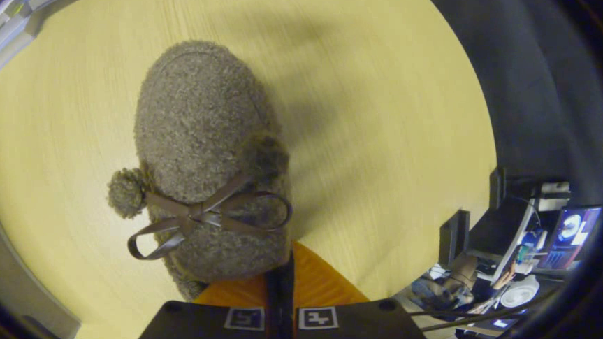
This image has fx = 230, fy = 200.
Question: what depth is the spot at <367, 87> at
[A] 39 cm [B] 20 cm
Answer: [B] 20 cm

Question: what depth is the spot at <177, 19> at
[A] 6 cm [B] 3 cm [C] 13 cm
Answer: [C] 13 cm

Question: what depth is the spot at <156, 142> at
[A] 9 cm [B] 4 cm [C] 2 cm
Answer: [A] 9 cm

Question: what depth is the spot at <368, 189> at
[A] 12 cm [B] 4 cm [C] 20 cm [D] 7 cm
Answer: [C] 20 cm

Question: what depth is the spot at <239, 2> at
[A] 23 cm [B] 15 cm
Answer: [B] 15 cm

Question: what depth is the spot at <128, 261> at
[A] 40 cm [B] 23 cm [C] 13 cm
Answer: [C] 13 cm

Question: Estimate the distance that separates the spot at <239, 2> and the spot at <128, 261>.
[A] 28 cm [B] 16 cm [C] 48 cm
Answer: [A] 28 cm

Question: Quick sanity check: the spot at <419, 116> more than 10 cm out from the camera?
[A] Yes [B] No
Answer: [A] Yes

